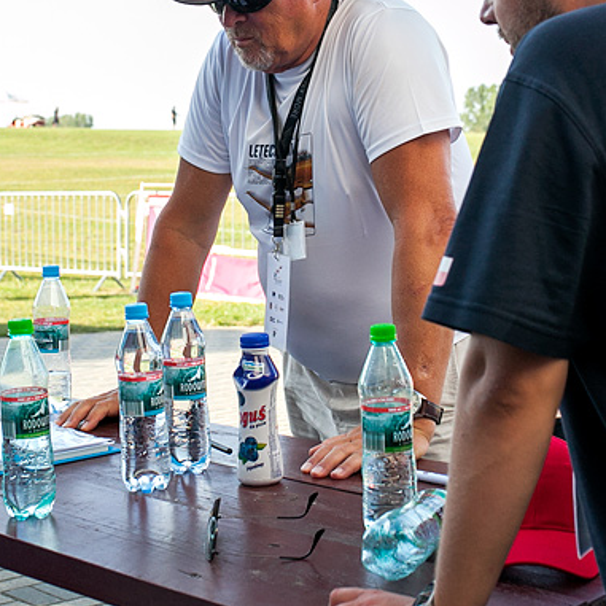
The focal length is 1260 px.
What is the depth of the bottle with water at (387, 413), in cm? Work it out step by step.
Endpoints: (384, 324), (391, 511)
Physical span ≈ 35.4 cm
Span in pixels = √((391 - 384)² + (511 - 324)²) = 187 px
Depth = focal length · physical span / span in pixels = 1260 · 35.4 / 187 = 238.5 cm
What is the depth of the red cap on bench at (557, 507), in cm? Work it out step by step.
Endpoints: (560, 438), (513, 565)
Physical span ≈ 23.6 cm
Span in pixels = √((560 - 513)² + (565 - 438)²) = 135 px
Depth = focal length · physical span / span in pixels = 1260 · 23.6 / 135 = 220.3 cm
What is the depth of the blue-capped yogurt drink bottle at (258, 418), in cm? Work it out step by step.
Endpoints: (255, 332), (260, 485)
Physical span ≈ 33.1 cm
Span in pixels = √((260 - 255)² + (485 - 332)²) = 153 px
Depth = focal length · physical span / span in pixels = 1260 · 33.1 / 153 = 272.6 cm
